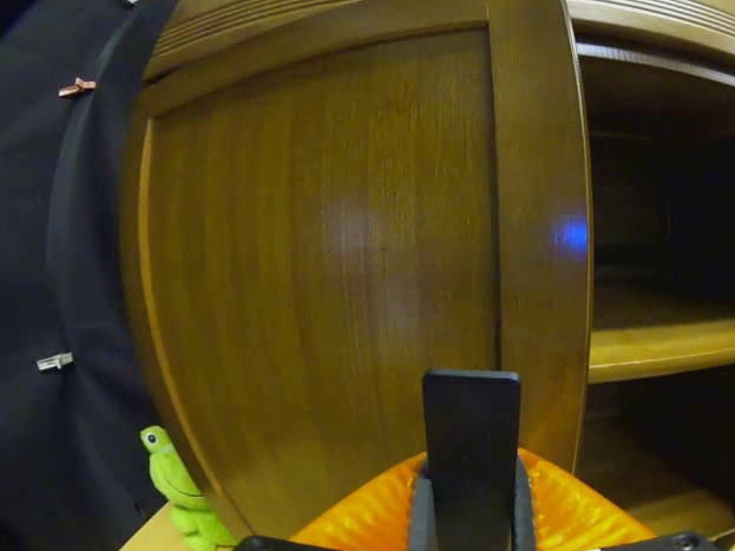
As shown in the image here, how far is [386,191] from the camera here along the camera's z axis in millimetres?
151

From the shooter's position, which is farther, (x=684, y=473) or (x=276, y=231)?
(x=684, y=473)

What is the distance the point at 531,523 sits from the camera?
0.071 metres

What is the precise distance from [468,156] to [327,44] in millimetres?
97

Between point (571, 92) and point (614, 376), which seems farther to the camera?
point (614, 376)

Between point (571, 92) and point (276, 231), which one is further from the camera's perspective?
point (276, 231)

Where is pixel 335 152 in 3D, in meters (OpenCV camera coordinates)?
(-0.016, -0.060, 0.158)

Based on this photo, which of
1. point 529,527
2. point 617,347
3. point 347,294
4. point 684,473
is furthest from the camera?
point 684,473

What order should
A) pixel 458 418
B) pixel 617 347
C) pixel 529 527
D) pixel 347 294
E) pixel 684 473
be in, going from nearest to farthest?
pixel 529 527 → pixel 458 418 → pixel 347 294 → pixel 617 347 → pixel 684 473

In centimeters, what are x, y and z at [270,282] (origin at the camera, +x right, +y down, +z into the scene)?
(-4.8, 0.4, 18.1)

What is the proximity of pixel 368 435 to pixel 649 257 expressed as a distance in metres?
0.504

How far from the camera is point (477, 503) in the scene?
10.2 cm

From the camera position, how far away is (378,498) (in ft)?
0.318

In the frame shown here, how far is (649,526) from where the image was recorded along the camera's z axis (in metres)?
0.244

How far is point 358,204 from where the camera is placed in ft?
0.515

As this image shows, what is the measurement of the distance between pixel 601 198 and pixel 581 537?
51.9cm

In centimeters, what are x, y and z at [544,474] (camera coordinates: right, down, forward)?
(5.3, 7.5, 9.7)

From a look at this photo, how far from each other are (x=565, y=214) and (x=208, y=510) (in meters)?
0.540

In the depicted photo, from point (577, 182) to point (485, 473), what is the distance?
0.123 meters

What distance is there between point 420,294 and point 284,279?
66mm

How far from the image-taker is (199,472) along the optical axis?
24.2cm

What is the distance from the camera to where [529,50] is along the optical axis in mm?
118

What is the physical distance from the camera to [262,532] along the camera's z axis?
0.243 metres
